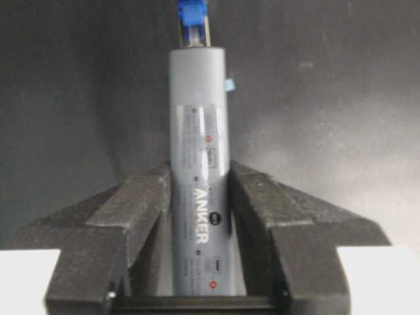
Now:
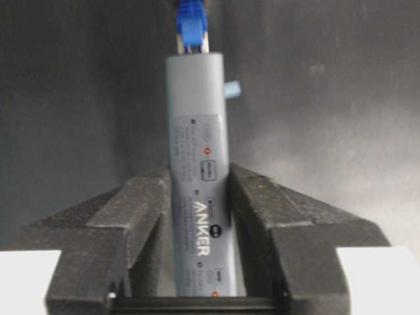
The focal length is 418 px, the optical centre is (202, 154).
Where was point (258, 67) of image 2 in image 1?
[251, 64]
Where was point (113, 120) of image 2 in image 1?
[112, 115]
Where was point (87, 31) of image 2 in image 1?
[86, 30]
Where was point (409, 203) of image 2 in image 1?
[393, 191]
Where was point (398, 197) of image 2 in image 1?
[382, 185]
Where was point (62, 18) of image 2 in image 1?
[61, 16]
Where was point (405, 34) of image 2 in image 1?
[388, 32]
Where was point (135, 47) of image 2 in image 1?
[133, 45]
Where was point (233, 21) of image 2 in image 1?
[227, 20]
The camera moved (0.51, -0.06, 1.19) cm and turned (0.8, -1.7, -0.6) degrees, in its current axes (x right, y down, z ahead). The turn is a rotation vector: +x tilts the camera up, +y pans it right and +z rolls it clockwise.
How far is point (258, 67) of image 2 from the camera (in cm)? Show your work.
Match in image 1: (251, 64)
Lens distortion: small
With the camera's turn undone = (251, 64) rotated by (-0.8, 1.7, 0.6) degrees = (264, 70)
Parallax in x = 264 − 258 = 6 px, too small to triangulate
Depth ≈ 24.0 cm
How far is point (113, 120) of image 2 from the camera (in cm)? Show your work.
Match in image 1: (112, 115)
Lens distortion: small
With the camera's turn undone = (112, 115) rotated by (-0.8, 1.7, 0.6) degrees = (125, 120)
Parallax in x = 125 − 113 = 12 px
Pixels from centre = 125 − 202 = -77 px
Depth = (focal length × move right − pixels from centre × move ahead) ÷ parallax = (418 × 0.51 − (-77) × 1.19) ÷ 12 = (213.18 − (-91.63)) ÷ 12 = 304.81 ÷ 12 = 25.4 cm
